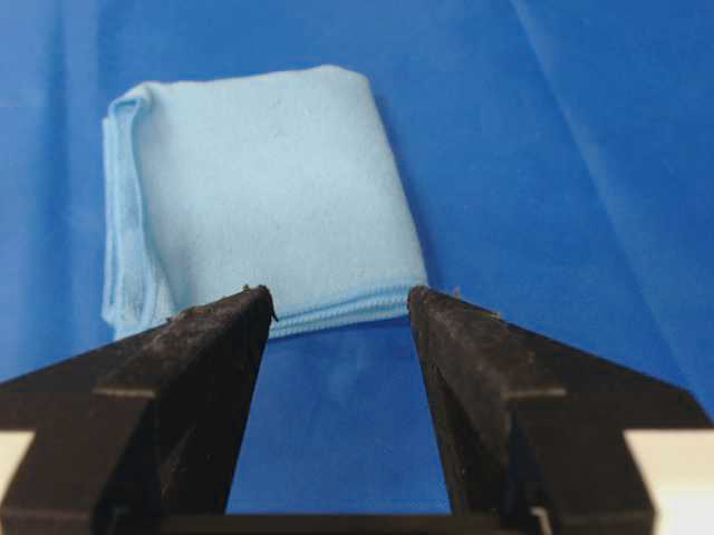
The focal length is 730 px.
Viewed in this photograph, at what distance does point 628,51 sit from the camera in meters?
0.431

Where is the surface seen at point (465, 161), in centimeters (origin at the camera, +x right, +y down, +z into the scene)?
(6.1, -6.3, 39.0)

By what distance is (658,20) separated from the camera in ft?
1.462

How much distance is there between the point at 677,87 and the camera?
0.418 meters

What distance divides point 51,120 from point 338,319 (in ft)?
0.674

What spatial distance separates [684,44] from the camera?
0.435m

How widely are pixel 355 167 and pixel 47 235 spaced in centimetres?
15.9

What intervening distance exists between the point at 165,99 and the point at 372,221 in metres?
0.132

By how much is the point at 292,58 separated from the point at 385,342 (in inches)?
7.55

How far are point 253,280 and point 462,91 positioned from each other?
17.0 centimetres

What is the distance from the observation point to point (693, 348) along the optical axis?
1.094 feet

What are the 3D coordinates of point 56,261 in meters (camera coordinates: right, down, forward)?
(-0.146, -0.008, 0.357)

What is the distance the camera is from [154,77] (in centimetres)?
42.1

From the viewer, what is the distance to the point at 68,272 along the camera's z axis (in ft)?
1.162

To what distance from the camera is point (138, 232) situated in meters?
0.346

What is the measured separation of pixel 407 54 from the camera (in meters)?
0.431

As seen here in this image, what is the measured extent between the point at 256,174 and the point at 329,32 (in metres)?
0.127

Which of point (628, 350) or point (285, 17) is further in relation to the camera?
point (285, 17)

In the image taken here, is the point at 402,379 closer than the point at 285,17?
Yes

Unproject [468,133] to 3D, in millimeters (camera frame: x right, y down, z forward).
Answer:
(64, -80, 400)
